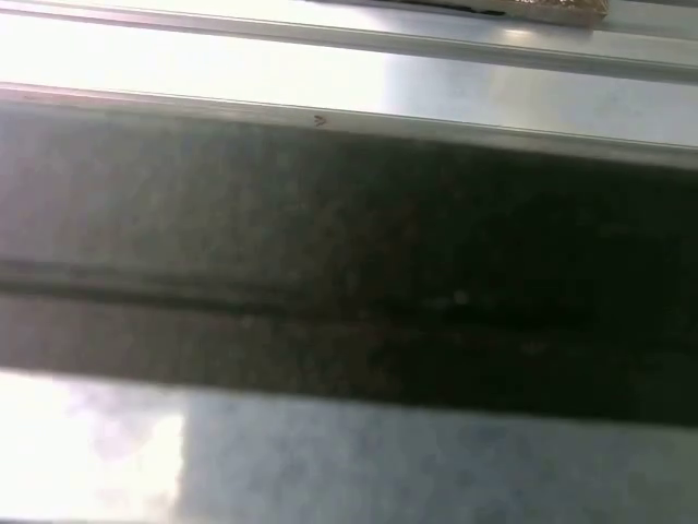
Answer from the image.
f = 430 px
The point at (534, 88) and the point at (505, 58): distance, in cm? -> 2.0 cm.
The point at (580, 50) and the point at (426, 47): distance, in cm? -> 7.3 cm.
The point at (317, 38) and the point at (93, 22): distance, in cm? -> 10.4 cm.
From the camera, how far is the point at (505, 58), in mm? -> 203 mm.
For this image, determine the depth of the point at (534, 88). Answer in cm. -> 20.1 cm.
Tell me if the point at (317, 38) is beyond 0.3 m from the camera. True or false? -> False.
